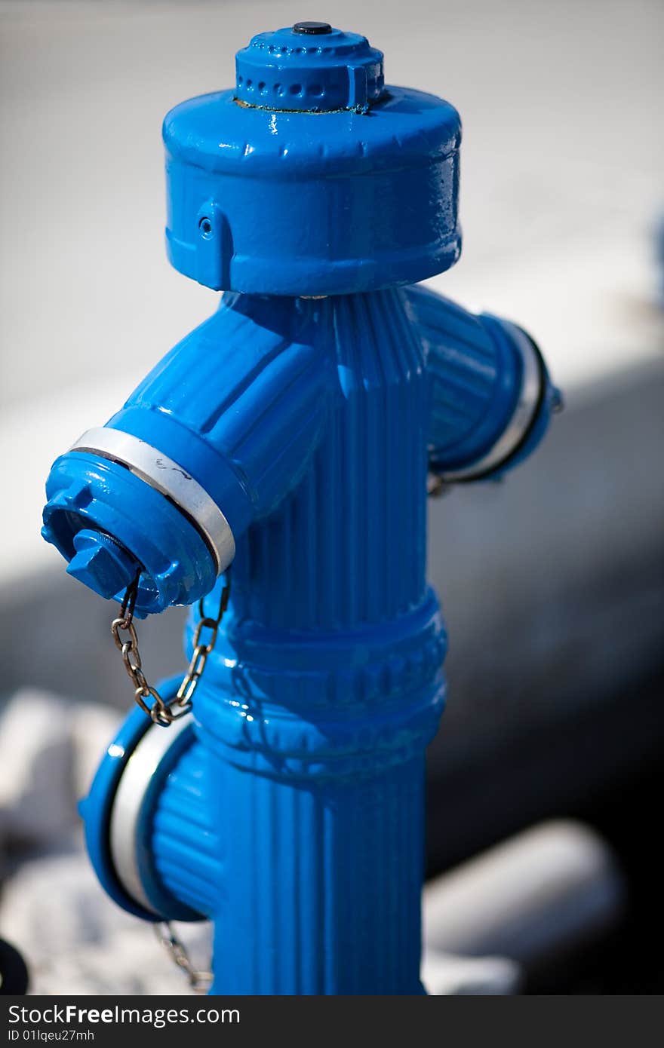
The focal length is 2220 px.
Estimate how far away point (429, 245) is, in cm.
149.4
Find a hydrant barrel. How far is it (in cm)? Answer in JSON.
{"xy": [293, 513], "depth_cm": 153.6}
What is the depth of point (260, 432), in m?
1.475
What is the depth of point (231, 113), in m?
1.487
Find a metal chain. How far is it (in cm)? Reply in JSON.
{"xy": [193, 669], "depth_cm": 154.7}
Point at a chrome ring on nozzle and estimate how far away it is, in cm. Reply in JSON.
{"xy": [166, 485], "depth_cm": 143.1}
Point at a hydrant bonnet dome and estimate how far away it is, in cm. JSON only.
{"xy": [312, 174], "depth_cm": 144.0}
